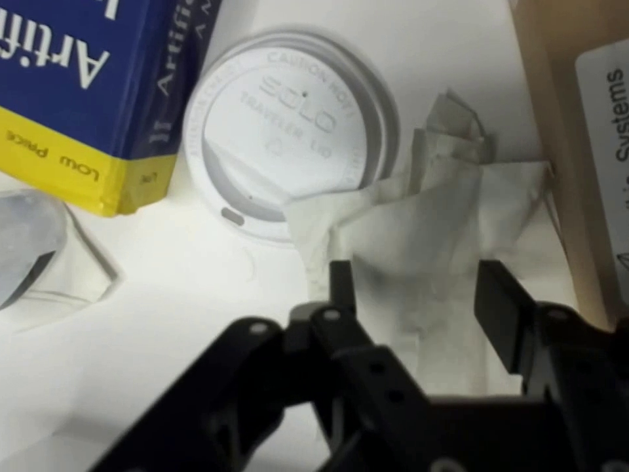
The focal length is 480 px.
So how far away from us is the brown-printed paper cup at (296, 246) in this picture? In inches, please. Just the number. not in frame
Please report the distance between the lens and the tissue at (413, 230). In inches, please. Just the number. 7.0
